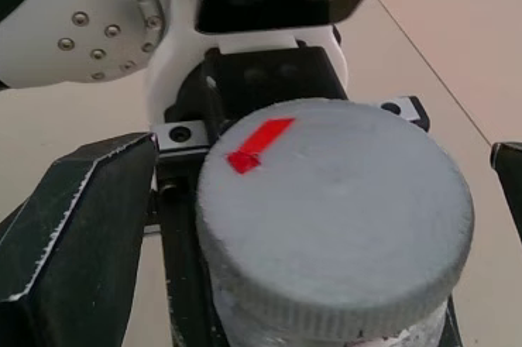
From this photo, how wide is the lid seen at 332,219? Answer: About 4.4 centimetres
